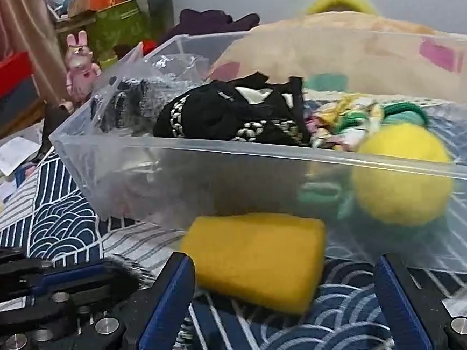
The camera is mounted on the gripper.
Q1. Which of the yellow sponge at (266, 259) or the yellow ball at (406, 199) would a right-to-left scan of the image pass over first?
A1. The yellow ball

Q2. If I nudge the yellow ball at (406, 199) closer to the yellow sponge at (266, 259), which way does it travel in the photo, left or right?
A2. Left

